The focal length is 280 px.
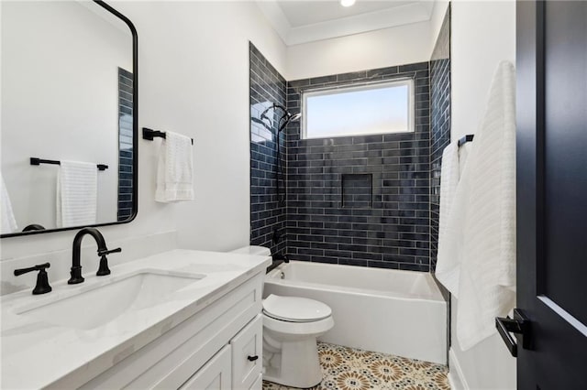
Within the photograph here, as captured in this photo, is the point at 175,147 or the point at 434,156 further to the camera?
the point at 434,156

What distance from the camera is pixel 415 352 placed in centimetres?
210

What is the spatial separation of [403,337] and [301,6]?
304 cm

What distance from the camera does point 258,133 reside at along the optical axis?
2.63 metres

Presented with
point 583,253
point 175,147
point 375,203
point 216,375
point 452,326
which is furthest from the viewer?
point 375,203

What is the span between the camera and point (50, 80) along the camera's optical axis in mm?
1009

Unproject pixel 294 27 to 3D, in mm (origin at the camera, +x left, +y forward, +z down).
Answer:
(-15, 3072, -1832)

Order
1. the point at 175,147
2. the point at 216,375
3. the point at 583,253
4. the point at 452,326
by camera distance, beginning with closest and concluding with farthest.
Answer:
the point at 583,253, the point at 216,375, the point at 175,147, the point at 452,326

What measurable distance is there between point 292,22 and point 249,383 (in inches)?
125

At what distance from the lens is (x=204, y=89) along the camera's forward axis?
1.89m

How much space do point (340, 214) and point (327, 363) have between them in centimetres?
148

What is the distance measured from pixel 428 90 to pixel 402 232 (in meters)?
1.44

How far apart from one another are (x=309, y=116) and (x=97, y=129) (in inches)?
94.5

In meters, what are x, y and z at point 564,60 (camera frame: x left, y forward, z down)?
(-0.47, 0.49, -0.23)

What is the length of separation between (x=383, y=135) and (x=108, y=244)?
2583 mm

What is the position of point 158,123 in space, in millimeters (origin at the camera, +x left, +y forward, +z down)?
(714, 1490, -380)

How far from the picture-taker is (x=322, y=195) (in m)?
3.16

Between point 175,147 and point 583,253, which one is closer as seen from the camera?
point 583,253

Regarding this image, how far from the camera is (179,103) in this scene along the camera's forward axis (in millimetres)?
1642

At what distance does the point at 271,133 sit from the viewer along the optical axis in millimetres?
2926

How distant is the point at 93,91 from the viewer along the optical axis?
1161 mm

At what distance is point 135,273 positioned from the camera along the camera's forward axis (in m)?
1.14

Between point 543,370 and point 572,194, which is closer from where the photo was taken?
point 572,194
